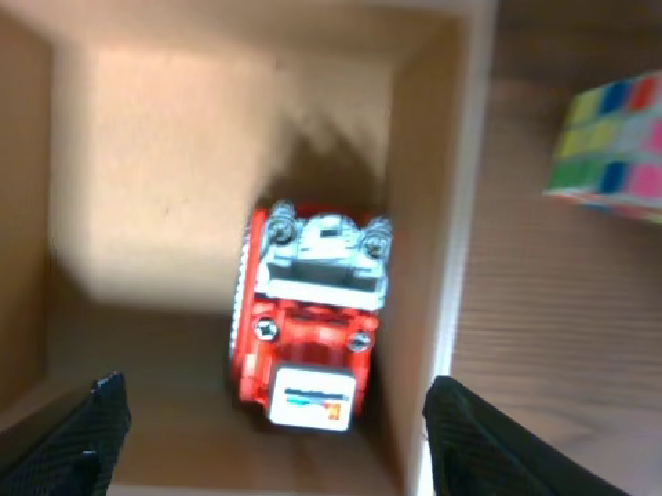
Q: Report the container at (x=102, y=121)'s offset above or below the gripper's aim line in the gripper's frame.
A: up 0.033 m
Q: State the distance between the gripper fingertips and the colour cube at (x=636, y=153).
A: 0.198 m
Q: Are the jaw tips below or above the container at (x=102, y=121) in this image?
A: below
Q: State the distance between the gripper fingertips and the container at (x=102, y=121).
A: 0.195 m
